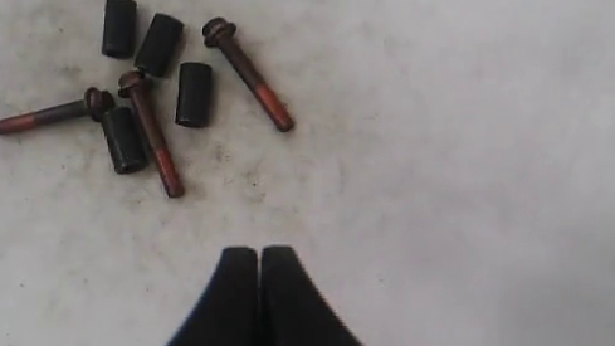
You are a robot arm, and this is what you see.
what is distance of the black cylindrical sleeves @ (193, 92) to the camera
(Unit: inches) 13.0 inches
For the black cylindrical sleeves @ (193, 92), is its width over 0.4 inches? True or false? true
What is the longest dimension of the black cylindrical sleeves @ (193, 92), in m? 0.035 meters
